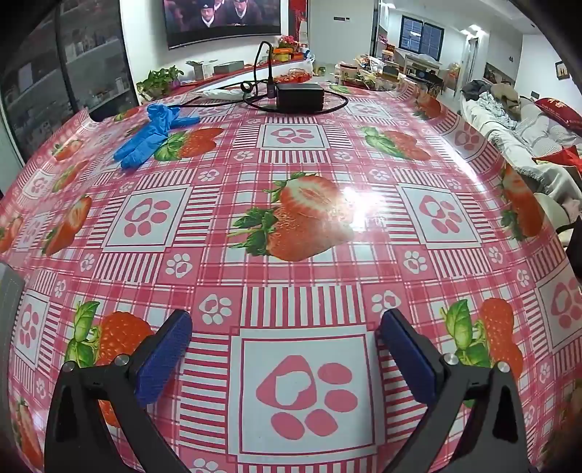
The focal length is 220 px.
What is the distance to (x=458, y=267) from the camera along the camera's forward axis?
0.127 m

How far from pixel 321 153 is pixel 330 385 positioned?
0.637 ft

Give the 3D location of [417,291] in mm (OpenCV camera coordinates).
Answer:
(81, 26, 118)

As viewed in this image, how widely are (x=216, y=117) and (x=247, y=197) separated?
0.641 feet

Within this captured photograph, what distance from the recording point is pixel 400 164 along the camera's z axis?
19.8cm

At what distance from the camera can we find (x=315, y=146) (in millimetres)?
211

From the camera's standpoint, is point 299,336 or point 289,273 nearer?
point 299,336

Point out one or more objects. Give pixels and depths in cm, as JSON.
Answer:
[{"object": "strawberry tablecloth", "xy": [312, 276], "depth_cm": 12.6}]

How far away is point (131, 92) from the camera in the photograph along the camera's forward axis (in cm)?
99.0

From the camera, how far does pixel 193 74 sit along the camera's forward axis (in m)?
1.503

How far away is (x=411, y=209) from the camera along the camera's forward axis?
0.159m

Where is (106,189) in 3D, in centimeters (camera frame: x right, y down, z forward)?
(-20.1, -6.7, 18.5)

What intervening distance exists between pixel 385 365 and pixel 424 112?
38.6 cm

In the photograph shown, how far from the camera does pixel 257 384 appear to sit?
9.2 cm

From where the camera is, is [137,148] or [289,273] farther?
[137,148]

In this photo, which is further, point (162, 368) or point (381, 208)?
point (381, 208)

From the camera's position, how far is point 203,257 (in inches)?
5.28

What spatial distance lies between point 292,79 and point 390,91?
2.583 meters
